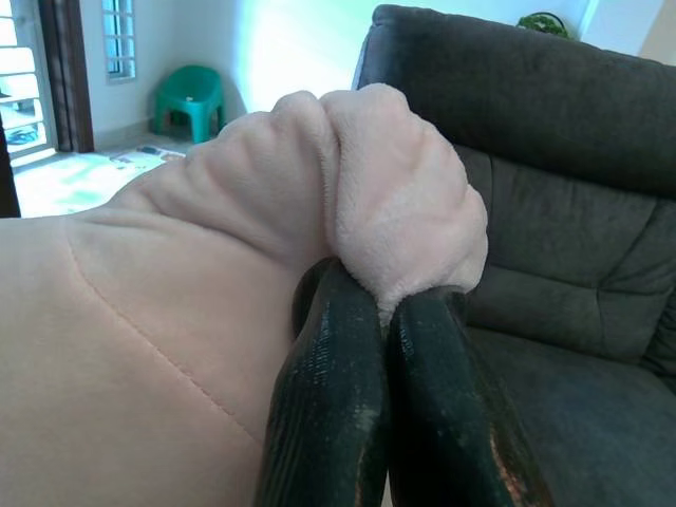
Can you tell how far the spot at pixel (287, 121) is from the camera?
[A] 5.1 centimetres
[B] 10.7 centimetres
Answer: [B]
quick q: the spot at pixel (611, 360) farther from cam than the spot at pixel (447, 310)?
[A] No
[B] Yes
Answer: [B]
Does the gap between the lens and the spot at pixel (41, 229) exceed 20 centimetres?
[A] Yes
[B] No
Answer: [B]
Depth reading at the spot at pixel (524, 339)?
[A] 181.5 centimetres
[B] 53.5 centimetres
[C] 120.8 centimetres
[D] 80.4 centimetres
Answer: [D]
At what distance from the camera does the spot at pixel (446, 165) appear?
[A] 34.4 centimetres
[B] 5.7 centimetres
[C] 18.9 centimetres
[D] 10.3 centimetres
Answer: [D]
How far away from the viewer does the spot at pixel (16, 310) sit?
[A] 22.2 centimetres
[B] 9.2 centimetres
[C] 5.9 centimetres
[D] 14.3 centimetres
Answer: [B]
